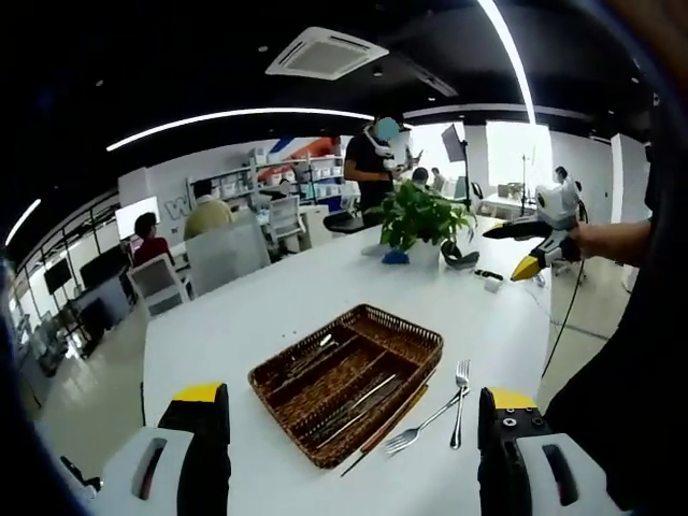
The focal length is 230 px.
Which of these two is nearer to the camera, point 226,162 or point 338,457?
point 338,457

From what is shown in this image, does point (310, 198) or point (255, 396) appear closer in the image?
point (255, 396)

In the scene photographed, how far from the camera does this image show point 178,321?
673 millimetres

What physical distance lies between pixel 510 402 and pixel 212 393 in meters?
0.137

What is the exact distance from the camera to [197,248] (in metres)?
0.996

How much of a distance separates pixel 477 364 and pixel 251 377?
477 millimetres

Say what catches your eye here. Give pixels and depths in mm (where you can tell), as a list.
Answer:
- plant (417, 215): 749 mm
- thin dark stick (382, 435): 311 mm
- wicker tray (346, 382)

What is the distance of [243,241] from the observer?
1.152 metres

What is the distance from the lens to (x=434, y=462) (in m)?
0.249

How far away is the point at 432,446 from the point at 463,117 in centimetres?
588.2

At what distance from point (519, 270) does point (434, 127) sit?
574.3 cm

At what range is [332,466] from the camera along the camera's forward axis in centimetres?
25.9

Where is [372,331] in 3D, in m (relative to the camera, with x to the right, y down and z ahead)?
(0.040, 0.134, 0.561)

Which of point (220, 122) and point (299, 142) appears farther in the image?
point (299, 142)

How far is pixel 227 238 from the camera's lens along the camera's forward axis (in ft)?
3.588

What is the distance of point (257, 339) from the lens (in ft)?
1.888

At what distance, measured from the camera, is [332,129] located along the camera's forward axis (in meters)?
4.744

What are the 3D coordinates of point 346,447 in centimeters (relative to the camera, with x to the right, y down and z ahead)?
(-1.5, 25.5, 27.3)
